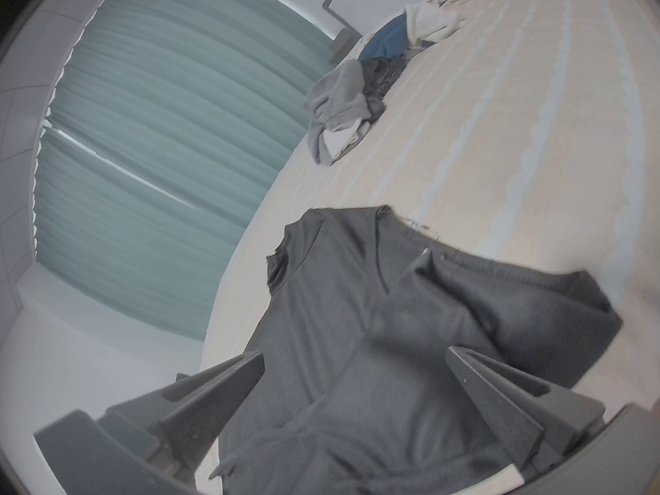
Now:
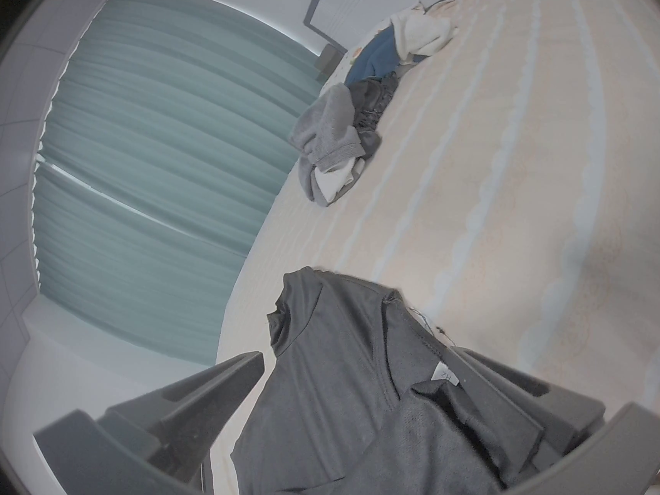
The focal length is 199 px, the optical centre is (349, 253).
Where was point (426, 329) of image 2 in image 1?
[413, 229]
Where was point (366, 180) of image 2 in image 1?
[369, 139]
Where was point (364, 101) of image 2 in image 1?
[373, 76]
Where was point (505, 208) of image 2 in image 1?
[479, 137]
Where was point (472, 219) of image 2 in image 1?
[453, 148]
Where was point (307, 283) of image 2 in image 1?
[308, 224]
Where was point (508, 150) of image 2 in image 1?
[485, 102]
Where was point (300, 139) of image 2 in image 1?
[313, 103]
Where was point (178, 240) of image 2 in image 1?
[179, 210]
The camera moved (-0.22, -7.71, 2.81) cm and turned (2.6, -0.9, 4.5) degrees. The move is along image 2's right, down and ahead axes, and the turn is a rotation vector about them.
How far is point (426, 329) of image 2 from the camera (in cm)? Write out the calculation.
In image 1: (413, 229)
Lens distortion: small
Corrected for the turn = (413, 229) rotated by (-2.6, 0.9, -4.5) degrees = (414, 233)
Shift in y = 233 − 329 = -96 px
Pixels from centre = 233 − 253 = -20 px
Depth = (focal length × move down − pixels from centre × move ahead) / shift = (199 × (-7.71) − (-20) × 2.81) / (-96) = (-1534.29 − (-56.2)) / (-96) = -1478.09 / (-96) = 15.4 cm
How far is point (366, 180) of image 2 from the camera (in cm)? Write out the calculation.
In image 1: (369, 139)
Lens distortion: too large to triangulate
Depth by eye ≈ 31.1 cm
